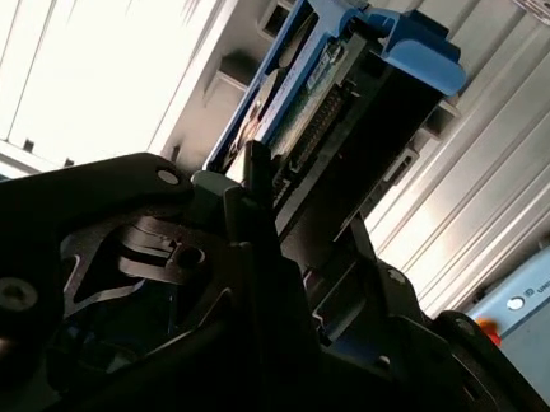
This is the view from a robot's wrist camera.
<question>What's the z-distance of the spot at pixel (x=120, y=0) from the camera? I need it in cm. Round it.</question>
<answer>41 cm.</answer>
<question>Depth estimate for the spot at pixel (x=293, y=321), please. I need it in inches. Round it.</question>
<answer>3 in.</answer>
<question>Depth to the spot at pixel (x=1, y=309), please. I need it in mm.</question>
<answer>65 mm.</answer>
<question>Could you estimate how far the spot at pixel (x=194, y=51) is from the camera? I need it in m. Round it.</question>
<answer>0.43 m.</answer>
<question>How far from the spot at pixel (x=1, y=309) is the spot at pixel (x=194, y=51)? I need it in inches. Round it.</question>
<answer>16 in.</answer>
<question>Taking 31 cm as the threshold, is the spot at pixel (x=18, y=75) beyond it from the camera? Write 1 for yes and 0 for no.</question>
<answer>1</answer>
